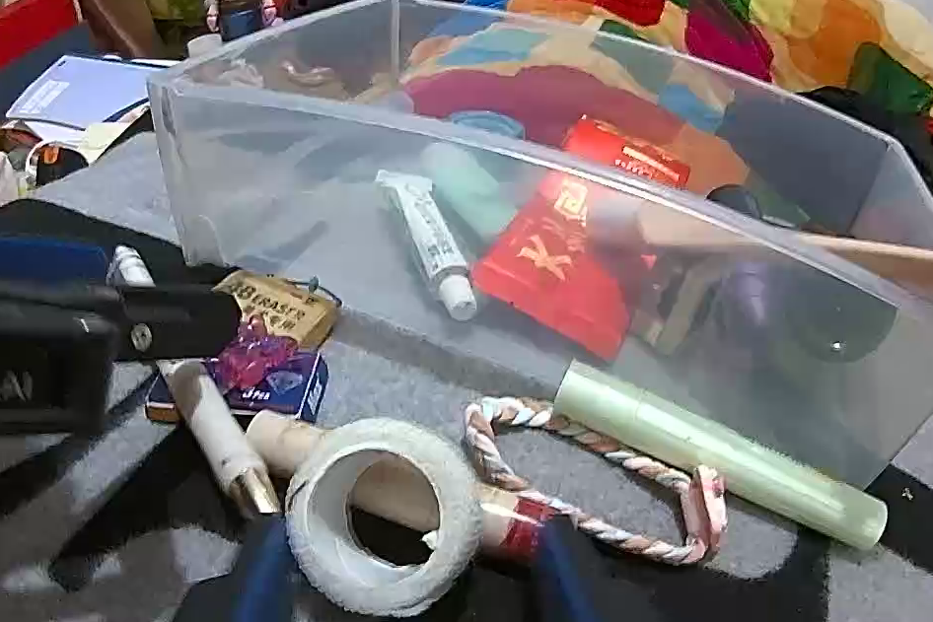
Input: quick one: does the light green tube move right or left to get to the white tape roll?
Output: left
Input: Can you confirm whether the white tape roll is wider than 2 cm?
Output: yep
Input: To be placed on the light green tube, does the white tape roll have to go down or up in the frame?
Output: up
